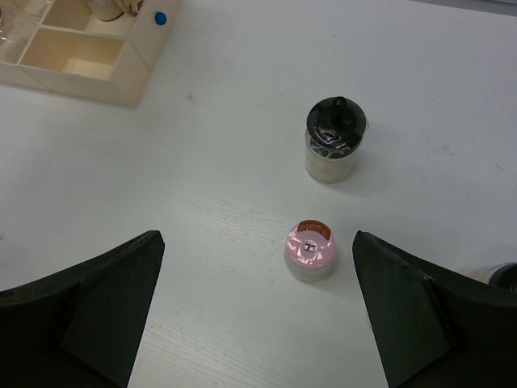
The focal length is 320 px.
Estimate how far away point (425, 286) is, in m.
0.081
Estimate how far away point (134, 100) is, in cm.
49.9
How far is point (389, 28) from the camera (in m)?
0.479
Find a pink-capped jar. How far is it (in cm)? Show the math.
Position in the image: (309, 255)
Edge pixels: (285, 250), (335, 250)
Apparent span = 335 - 285 = 50 px
Real span ≈ 4.6 cm
Distance from the camera = focal length · real span / apparent span = 320 · 4.6 / 50 = 29.4 cm
